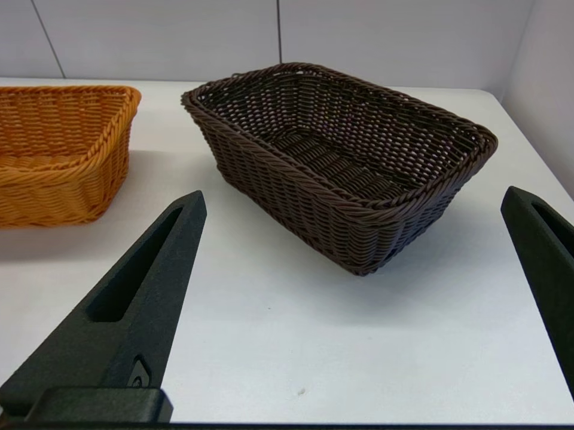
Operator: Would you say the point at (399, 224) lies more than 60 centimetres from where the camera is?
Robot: No
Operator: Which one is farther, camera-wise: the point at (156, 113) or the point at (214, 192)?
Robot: The point at (156, 113)
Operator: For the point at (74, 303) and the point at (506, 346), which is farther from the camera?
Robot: The point at (74, 303)
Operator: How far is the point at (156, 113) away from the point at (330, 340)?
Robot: 48.2 centimetres
